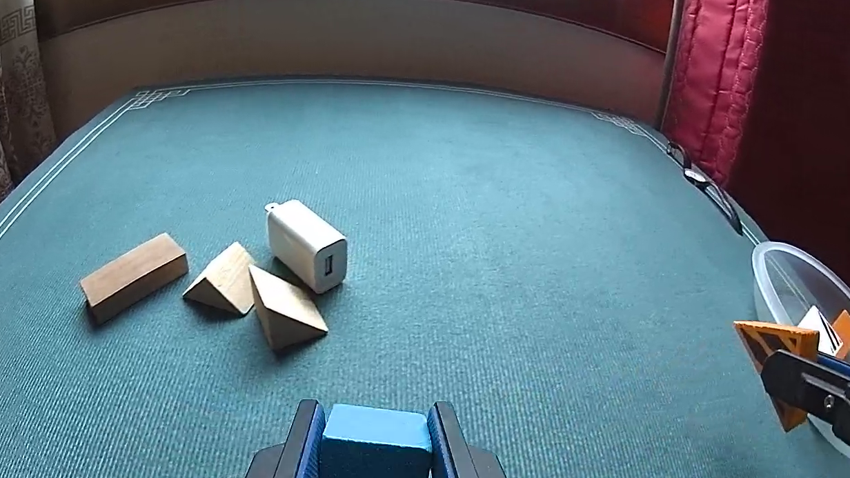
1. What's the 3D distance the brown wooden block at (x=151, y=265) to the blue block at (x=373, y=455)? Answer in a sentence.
Measured in 3D, the distance from the brown wooden block at (x=151, y=265) to the blue block at (x=373, y=455) is 16.2 cm.
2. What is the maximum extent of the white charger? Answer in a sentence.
The object referred to as the white charger is roughly 5.6 cm long.
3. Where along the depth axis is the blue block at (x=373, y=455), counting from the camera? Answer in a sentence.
Along the camera's viewing axis, the blue block at (x=373, y=455) is 10.5 cm out.
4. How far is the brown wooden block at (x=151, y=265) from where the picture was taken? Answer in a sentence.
The photo places the brown wooden block at (x=151, y=265) at a depth of 20.2 cm.
